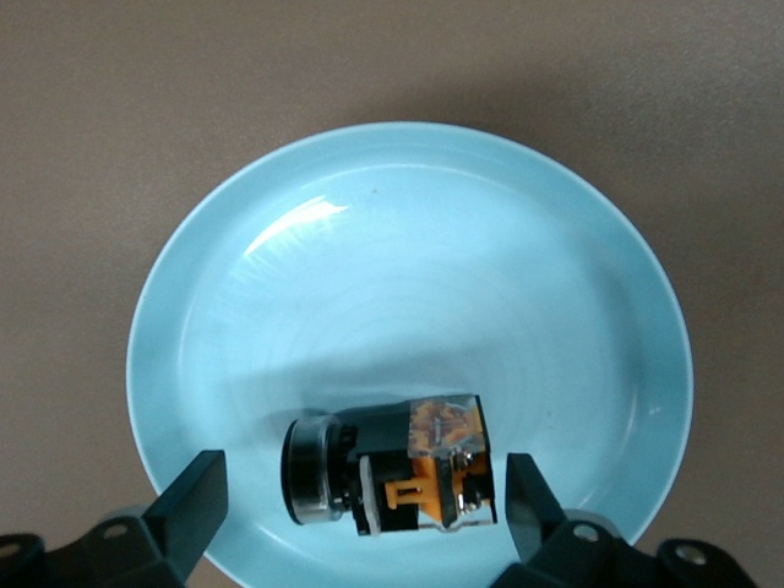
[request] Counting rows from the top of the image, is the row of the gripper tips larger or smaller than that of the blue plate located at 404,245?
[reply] larger
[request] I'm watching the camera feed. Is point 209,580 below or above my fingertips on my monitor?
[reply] below
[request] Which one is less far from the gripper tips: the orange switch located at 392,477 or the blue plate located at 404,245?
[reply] orange switch
